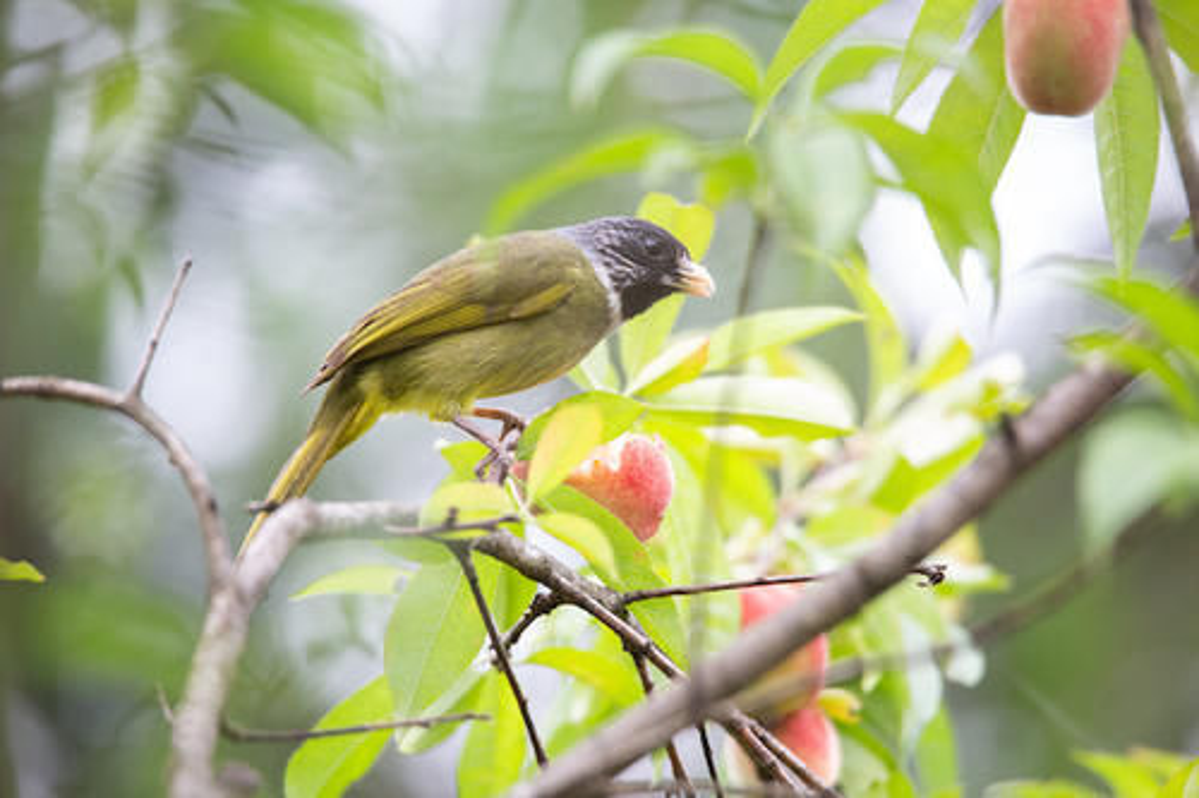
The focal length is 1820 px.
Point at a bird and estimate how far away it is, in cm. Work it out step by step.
Position in the image: (487, 331)
Opposite edges: (243, 542), (670, 236)
Apparent span = √((670 - 243)² + (542 - 236)²) = 525 px
True span ≈ 24.3 cm
Distance = focal length × true span / apparent span = 1820 × 24.3 / 525 = 84.2 cm
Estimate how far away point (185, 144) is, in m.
0.58
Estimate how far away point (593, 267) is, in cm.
88.0
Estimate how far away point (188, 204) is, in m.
0.59
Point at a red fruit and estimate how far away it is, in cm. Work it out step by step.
Position in the image: (797, 665)
Opposite edges: (766, 585), (799, 705)
Apparent span = √((799 - 766)² + (705 - 585)²) = 124 px
True span ≈ 5.0 cm
Distance = focal length × true span / apparent span = 1820 × 5.0 / 124 = 73.4 cm
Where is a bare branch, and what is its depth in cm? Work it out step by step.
Position in the image: (787, 578)
Opposite edges: (622, 595), (943, 571)
Apparent span = √((943 - 622)² + (595 - 571)²) = 322 px
True span ≈ 10.3 cm
Distance = focal length × true span / apparent span = 1820 × 10.3 / 322 = 58.2 cm
